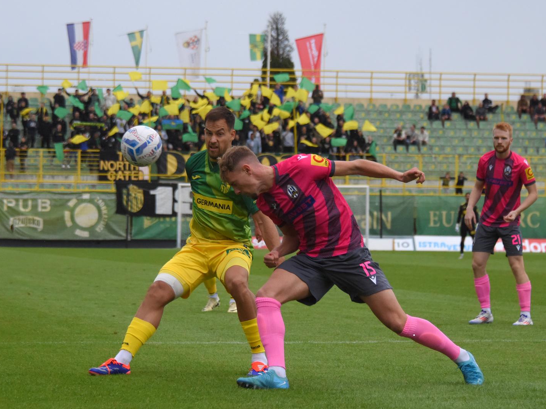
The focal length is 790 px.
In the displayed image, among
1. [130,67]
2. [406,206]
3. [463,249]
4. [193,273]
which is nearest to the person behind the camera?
[193,273]

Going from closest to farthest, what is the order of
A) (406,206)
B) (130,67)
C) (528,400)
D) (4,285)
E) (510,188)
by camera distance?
(528,400) → (510,188) → (4,285) → (406,206) → (130,67)

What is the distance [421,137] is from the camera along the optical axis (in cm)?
3497

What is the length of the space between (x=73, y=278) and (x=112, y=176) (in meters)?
15.4

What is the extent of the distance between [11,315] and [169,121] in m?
22.7

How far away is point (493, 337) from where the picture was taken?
803 cm

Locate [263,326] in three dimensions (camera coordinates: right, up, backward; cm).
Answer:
(-6, -80, -524)

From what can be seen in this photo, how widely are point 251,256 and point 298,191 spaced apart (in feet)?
4.16

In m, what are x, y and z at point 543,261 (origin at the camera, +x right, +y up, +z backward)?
(7.67, -1.62, -22.39)

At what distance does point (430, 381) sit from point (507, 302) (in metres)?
6.59

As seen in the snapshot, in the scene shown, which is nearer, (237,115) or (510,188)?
(510,188)

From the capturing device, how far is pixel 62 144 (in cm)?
3071

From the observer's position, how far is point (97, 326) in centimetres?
861

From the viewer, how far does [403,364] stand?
20.9ft

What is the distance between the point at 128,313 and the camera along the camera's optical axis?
32.1 ft

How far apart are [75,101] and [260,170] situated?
93.8ft

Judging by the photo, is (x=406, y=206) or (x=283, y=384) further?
(x=406, y=206)

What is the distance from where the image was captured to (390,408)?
4.70m

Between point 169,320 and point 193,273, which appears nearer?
point 193,273

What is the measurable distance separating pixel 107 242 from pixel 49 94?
12291 millimetres

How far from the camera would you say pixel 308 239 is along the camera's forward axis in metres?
5.39

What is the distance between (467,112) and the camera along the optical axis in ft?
123

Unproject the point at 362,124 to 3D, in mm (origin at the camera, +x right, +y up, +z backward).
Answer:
(4215, 3764, -37257)
